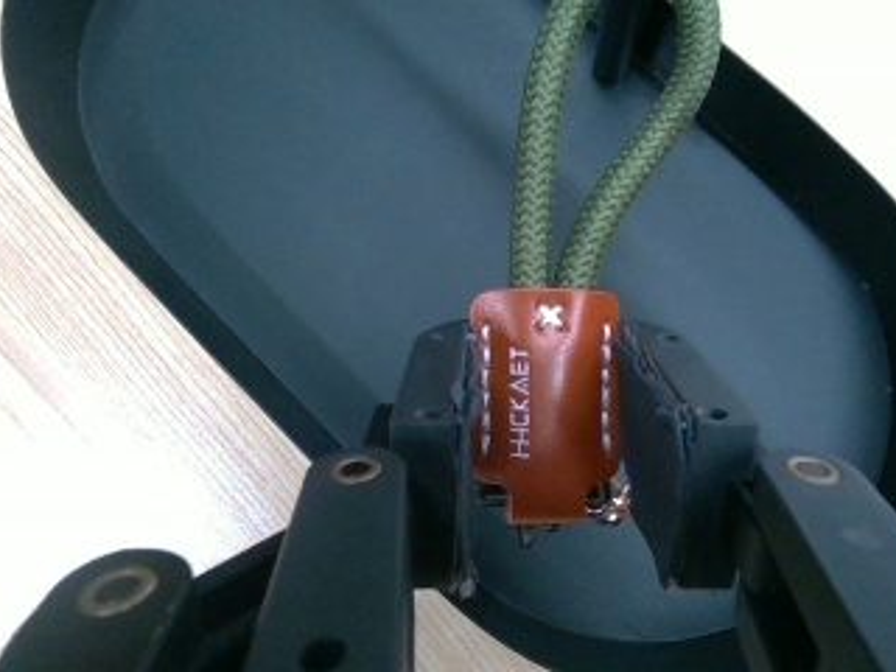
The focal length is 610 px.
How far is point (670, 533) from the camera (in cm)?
7.9
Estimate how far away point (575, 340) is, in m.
0.098
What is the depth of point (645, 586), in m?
0.171
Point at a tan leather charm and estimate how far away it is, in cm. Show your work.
Location: (547, 329)
Edges: (546, 289), (546, 522)
Apparent span = 522 − 289 = 233 px
Actual span ≈ 3.7 cm
Distance from the camera = focal length × actual span ÷ apparent span = 610 × 3.7 ÷ 233 = 9.7 cm
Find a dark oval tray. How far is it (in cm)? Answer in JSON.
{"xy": [275, 135], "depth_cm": 19.5}
